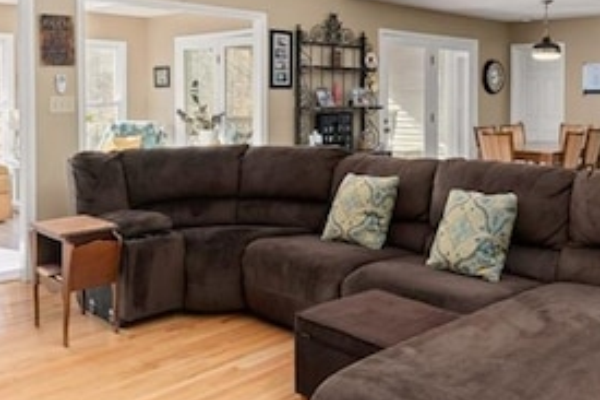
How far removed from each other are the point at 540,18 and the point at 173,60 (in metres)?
4.94

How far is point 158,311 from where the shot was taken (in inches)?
169

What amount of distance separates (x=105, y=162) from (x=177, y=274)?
918mm

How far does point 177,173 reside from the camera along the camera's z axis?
4.80 meters

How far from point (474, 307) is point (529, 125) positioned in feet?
22.1

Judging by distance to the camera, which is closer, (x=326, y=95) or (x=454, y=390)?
(x=454, y=390)

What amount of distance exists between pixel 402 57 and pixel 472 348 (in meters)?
6.18

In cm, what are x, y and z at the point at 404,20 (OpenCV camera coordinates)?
(123, -211, 756)

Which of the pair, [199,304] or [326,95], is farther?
[326,95]

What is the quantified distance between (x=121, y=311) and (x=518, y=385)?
9.16ft

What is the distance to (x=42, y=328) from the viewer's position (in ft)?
14.3

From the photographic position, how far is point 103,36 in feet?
30.7

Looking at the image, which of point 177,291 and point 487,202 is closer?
point 487,202

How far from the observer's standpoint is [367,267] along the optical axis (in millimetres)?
3518

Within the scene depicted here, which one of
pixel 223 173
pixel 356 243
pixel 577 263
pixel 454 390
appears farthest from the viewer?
pixel 223 173

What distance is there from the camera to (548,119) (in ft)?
28.6

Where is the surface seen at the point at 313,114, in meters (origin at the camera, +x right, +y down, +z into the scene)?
(0.16, -0.88, 6.84)

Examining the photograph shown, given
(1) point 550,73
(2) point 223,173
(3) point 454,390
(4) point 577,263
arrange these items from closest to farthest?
(3) point 454,390, (4) point 577,263, (2) point 223,173, (1) point 550,73

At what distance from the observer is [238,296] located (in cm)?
433

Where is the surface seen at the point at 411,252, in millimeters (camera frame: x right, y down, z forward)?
(650, 296, 3817)

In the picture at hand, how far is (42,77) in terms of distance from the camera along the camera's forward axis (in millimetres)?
5281

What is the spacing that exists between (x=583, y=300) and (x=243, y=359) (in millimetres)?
1789

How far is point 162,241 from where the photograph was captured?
4.27m
